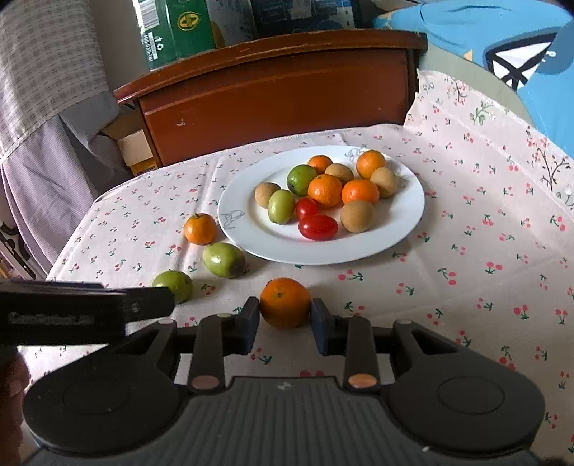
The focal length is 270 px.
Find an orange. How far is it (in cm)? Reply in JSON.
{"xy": [285, 302], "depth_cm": 13.8}
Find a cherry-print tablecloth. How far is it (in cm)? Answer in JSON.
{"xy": [466, 251], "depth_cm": 18.1}
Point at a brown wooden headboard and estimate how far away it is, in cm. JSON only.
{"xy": [272, 93], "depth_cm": 35.4}
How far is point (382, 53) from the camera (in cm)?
30.8
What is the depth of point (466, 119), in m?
0.245
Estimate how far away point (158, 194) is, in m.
0.352
